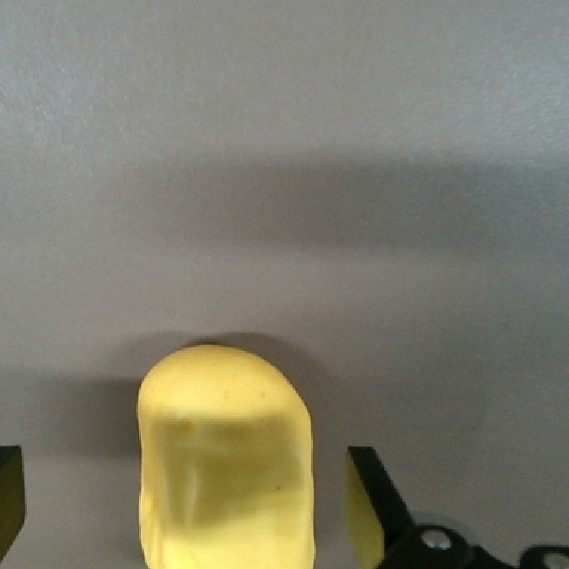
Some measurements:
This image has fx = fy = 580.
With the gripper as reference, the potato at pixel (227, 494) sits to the right.
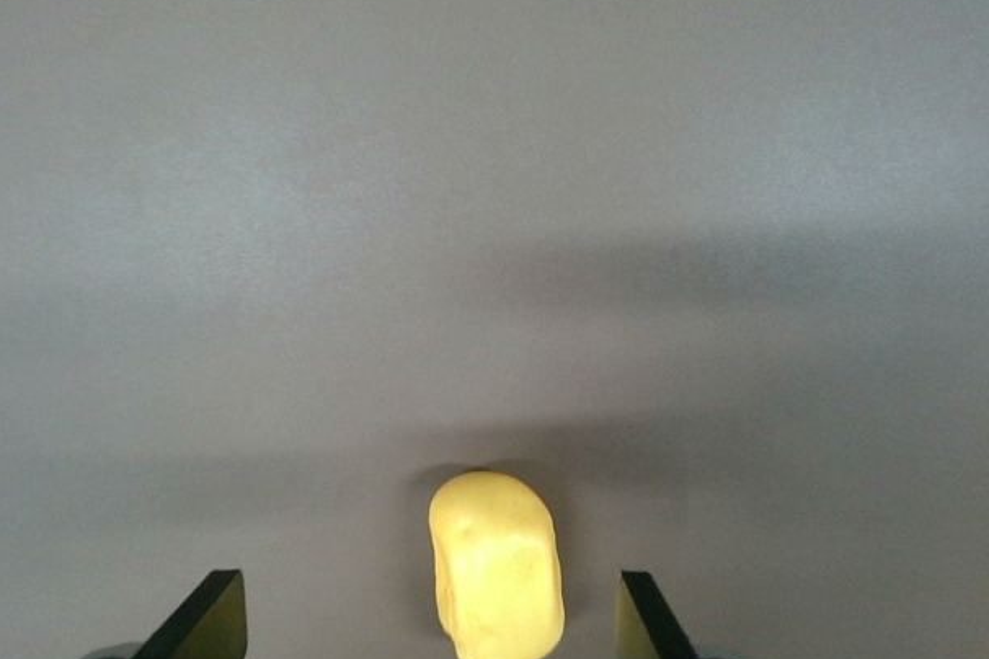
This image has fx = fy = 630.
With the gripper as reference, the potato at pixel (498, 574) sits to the right.
